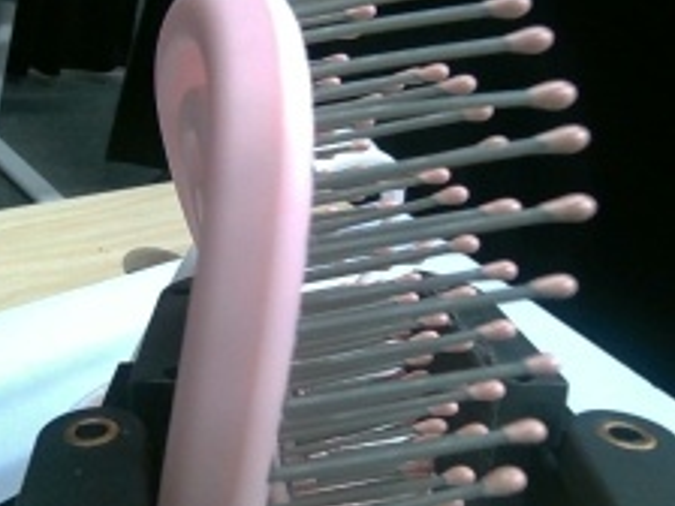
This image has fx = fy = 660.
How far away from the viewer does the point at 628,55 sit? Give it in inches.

Approx. 44.8 inches.

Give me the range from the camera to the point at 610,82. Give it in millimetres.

Approx. 1160 millimetres.

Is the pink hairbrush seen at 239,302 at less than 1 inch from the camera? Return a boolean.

False

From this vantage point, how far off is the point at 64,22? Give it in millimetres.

Approx. 2053 millimetres.

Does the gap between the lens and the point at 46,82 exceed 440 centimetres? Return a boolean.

False

